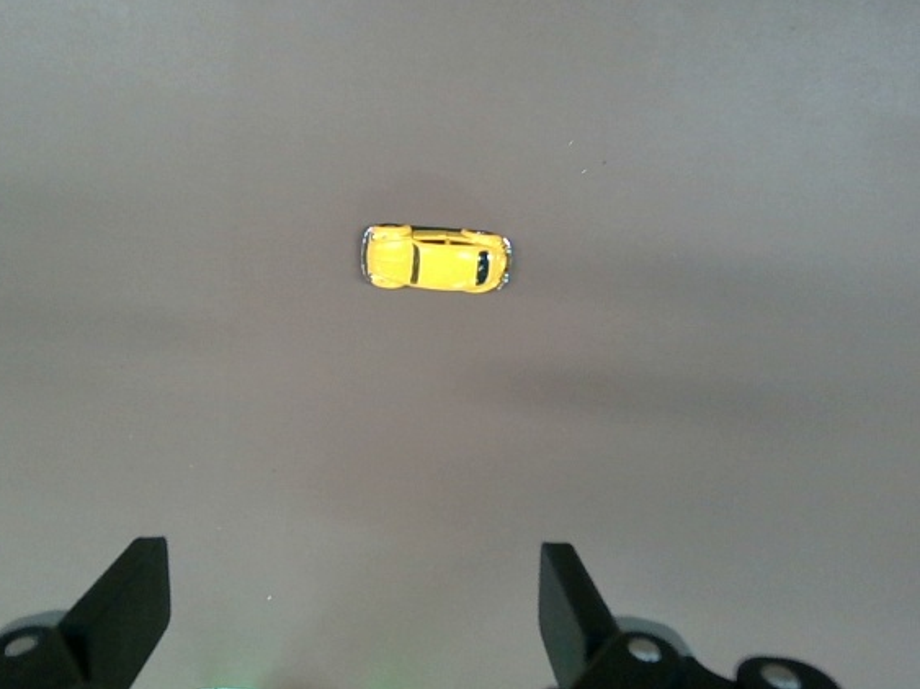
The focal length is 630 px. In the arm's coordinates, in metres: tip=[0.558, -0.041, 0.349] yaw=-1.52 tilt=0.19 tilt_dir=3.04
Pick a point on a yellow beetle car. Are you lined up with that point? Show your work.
Yellow beetle car: at (402, 257)
Going straight down, the gripper lands at: (394, 276)
Error right in the image ≈ 0.007 m
Error up in the image ≈ 0.016 m
Image right, in the arm's axes = (cos(yaw), sin(yaw)) = (cos(-1.52), sin(-1.52)) = (0.051, -0.999)
Image up, in the arm's axes = (-sin(yaw), cos(yaw)) = (0.999, 0.051)
Move = error right × image right + error up × image up = 0.007 × (0.051, -0.999) + 0.016 × (0.999, 0.051) = (0.016, -0.006) m
New position = tip + move = (0.558, -0.041) + (0.016, -0.006) = (0.574, -0.047) m
Length of the move = √(0.016² + (-0.006)²) = 0.017 m
Lined up (within 0.02 m)? 0.017 < 0.02, so yes
